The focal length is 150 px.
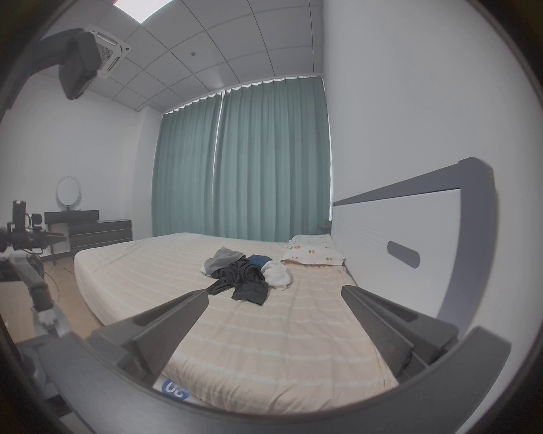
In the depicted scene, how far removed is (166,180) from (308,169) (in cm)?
254.5

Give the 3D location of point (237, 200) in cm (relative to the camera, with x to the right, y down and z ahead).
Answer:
(-47.3, -24.3, 206.8)

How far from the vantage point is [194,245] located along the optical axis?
132.6cm

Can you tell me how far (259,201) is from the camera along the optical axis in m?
1.995

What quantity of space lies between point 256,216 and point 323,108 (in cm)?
180.5

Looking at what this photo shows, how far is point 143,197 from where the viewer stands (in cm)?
232.5

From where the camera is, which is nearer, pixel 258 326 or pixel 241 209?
pixel 258 326

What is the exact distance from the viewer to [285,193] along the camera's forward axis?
1.909 metres

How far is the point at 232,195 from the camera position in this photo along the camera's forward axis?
82.10 inches

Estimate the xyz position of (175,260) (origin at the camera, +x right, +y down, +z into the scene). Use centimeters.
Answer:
(-66.1, 30.2, 88.7)

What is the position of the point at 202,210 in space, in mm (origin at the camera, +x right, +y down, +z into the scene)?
(-1100, -109, 2220)

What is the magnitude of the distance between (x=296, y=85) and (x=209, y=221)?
2534 mm

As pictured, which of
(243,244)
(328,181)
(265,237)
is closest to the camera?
(243,244)

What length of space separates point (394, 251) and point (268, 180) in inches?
69.33

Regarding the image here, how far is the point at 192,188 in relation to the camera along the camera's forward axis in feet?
7.383

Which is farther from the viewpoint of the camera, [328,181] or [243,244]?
[328,181]

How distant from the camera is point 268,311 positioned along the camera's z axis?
48.2 cm

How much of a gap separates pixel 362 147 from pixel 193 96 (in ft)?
10.192

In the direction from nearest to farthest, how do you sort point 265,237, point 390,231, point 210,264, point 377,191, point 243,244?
point 390,231 < point 377,191 < point 210,264 < point 243,244 < point 265,237

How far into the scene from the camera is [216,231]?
7.154 ft

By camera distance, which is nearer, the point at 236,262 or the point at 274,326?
the point at 274,326

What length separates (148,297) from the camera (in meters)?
0.460

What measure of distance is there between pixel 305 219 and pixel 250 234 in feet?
2.570
